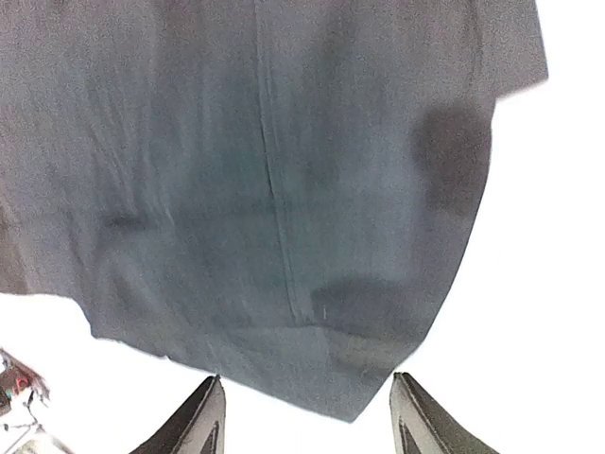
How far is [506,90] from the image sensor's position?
0.121 metres

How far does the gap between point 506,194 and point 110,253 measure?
0.265m

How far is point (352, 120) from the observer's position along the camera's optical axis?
145mm

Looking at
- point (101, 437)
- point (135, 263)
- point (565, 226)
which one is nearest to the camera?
point (565, 226)

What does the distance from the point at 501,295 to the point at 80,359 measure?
42.4 cm

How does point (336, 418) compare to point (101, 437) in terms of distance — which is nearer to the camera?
point (336, 418)

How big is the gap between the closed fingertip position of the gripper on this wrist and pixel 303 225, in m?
0.092

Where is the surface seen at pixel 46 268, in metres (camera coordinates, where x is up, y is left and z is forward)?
(-0.043, 0.265, 0.257)

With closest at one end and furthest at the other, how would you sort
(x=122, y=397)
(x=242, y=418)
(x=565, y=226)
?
(x=565, y=226)
(x=242, y=418)
(x=122, y=397)

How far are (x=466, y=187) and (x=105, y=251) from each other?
24.8cm

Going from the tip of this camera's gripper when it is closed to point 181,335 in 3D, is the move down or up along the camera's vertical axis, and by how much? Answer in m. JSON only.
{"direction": "down", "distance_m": 0.031}

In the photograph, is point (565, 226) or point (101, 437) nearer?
point (565, 226)

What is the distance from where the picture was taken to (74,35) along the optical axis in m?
0.164

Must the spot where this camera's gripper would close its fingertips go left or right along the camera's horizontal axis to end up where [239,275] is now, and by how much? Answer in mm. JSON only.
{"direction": "left", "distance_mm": 40}

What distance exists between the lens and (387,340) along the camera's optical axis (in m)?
0.180

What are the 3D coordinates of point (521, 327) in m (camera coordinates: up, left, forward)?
(-0.061, -0.130, 0.156)

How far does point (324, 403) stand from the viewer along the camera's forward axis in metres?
0.212

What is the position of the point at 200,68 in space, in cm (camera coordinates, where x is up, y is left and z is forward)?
(8.4, 5.5, 15.3)

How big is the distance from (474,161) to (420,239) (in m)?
0.048

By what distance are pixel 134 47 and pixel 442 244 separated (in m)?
0.210

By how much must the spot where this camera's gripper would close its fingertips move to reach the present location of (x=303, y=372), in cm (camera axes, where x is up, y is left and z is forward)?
(-4.7, 0.1, 11.3)

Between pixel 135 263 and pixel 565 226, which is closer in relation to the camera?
pixel 565 226

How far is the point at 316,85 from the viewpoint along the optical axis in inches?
5.64

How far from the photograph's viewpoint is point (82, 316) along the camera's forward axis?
10.36 inches

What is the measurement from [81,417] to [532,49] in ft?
2.281

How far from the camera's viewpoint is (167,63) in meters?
0.157

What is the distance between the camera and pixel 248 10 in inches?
5.40
